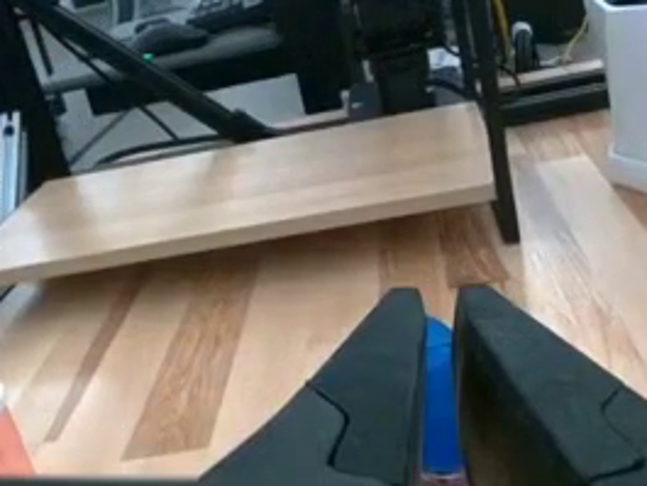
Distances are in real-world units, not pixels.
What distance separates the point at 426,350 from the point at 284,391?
384 mm

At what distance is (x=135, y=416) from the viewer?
475 millimetres

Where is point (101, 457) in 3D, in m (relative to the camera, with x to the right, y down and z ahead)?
(-0.121, 0.116, 0.444)

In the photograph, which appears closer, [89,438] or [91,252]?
[89,438]

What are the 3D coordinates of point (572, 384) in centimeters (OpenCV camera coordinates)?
(2.3, 1.3, 7.3)

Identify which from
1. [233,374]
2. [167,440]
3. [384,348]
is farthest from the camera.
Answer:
[233,374]

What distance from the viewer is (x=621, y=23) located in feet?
1.614

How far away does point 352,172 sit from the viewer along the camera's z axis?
61.9 cm

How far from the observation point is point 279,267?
0.612 meters

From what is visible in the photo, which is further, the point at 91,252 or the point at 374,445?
the point at 91,252

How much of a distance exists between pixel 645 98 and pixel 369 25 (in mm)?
281

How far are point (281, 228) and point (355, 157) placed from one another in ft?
0.377

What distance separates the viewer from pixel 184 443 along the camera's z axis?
1.439 ft

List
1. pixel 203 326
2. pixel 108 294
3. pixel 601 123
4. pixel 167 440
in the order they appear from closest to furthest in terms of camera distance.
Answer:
pixel 167 440 < pixel 203 326 < pixel 108 294 < pixel 601 123

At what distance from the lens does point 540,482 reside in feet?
0.211

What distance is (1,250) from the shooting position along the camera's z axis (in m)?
0.642

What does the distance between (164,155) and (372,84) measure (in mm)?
244

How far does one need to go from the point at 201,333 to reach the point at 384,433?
49.1cm

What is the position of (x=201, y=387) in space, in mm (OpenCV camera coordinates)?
(-73, 86, 487)

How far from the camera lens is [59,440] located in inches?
18.54

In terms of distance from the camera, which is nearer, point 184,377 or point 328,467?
point 328,467

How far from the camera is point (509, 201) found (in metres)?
0.520

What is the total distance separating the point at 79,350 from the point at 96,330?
2.4 cm
